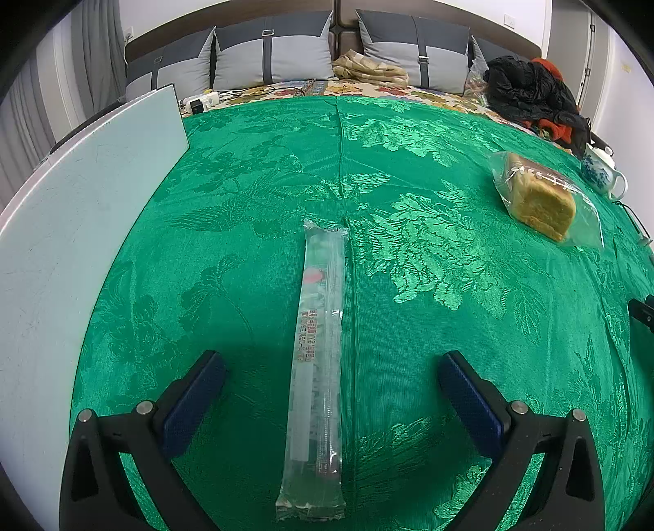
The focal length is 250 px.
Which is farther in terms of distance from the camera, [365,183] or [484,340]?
[365,183]

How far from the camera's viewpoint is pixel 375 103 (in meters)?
0.351

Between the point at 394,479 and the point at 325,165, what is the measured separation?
236 mm

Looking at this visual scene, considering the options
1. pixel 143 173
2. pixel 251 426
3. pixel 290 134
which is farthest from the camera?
pixel 290 134

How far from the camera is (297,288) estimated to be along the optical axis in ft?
0.448

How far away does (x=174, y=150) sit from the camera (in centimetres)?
23.3

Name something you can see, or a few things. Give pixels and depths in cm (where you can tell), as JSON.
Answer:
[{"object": "long clear snack packet", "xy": [318, 351]}, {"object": "wrapped bread loaf", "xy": [540, 196]}, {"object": "pale flat board", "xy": [74, 229]}, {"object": "green tablecloth", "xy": [429, 286], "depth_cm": 13.6}]

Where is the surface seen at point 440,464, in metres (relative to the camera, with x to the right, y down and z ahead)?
(0.048, 0.081, 0.081)

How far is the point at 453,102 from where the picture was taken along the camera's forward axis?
2.433 feet

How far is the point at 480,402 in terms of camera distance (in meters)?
0.066

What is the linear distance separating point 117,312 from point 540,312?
0.934 feet

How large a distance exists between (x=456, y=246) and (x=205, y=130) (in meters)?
0.384

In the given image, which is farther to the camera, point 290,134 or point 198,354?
point 290,134

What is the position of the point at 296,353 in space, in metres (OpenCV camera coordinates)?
(-0.015, 0.034, 0.114)

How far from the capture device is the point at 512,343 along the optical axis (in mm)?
113

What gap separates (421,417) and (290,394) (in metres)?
0.060

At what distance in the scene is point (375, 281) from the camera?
13.9 cm

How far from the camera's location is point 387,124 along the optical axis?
287mm
